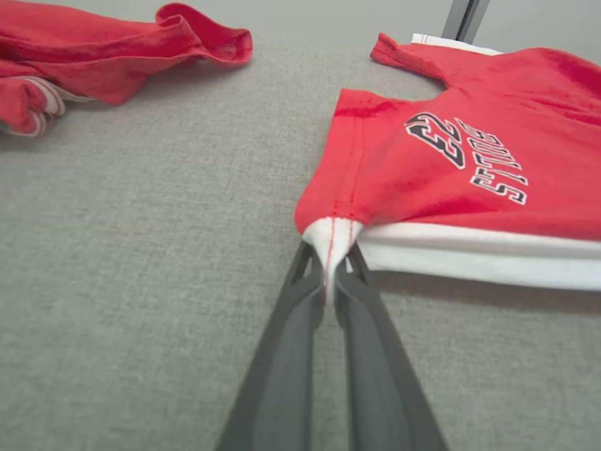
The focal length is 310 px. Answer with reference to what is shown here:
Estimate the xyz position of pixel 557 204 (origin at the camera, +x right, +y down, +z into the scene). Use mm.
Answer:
(114, -9, 120)

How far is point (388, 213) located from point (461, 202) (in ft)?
0.11

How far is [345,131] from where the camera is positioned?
0.514 ft

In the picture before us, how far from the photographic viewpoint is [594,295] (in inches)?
4.70

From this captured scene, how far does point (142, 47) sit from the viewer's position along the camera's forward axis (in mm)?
184

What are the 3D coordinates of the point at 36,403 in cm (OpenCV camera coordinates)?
(-8.7, 5.9, 10.7)

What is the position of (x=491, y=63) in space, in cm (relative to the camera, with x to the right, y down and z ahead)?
(15.7, -13.4, 22.8)

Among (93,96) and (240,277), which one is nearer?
(240,277)

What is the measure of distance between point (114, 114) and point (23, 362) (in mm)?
148

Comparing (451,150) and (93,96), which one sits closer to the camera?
(451,150)

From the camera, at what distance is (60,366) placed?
11.3 centimetres

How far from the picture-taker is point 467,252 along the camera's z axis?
0.11m

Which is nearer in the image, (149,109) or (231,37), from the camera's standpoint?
(149,109)

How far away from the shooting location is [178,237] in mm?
143

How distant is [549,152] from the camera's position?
0.15 meters

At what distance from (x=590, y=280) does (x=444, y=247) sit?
64 millimetres

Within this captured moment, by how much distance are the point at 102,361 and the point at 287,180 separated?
10.6cm

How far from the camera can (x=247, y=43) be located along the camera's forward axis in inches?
9.79

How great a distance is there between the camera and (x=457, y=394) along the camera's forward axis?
10.3cm

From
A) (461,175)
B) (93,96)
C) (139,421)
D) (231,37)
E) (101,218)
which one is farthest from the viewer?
(231,37)

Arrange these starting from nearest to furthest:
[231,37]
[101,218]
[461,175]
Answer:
[461,175]
[101,218]
[231,37]

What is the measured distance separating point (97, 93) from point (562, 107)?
304 mm

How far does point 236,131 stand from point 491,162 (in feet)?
0.47
